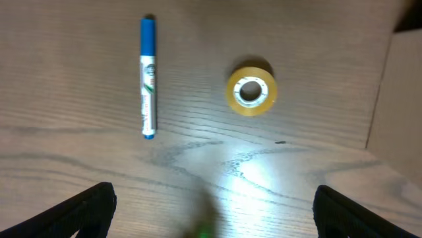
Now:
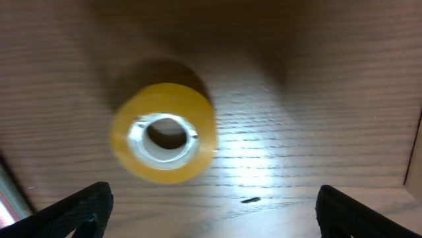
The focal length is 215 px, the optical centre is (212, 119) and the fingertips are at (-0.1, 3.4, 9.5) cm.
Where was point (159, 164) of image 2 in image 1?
[244, 104]
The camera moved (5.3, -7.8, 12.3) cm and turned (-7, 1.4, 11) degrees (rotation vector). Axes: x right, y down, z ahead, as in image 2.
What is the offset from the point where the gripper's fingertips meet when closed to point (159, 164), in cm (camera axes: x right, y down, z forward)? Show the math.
Match in image 1: (244, 104)
Lens distortion: small
Corrected for the turn = (244, 104) rotated by (7, -1.4, -11) degrees = (233, 72)
Shift in y = 72 - 164 = -92 px
Pixels from centre = 72 - 119 = -47 px
Depth = (focal length * move down - pixels from centre * move ahead) / shift = (215 * (-7.8) - (-47) * 12.3) / (-92) = (-1677 - (-578.1)) / (-92) = -1098.9 / (-92) = 11.9 cm
Right of the camera = (x - centre x) * depth / focal length = (159 - 212) * 11.9 / 215 = -2.9 cm
Down from the camera = (y - centre y) * depth / focal length = (164 - 119) * 11.9 / 215 = 2.5 cm
From the fingertips = (right, down, depth) - fingertips = (-2.9, 2.5, 11.9) - (-0.1, 3.4, 9.5) = (-2.8, -0.9, 2.4) cm
Is that point where the fingertips would close? no
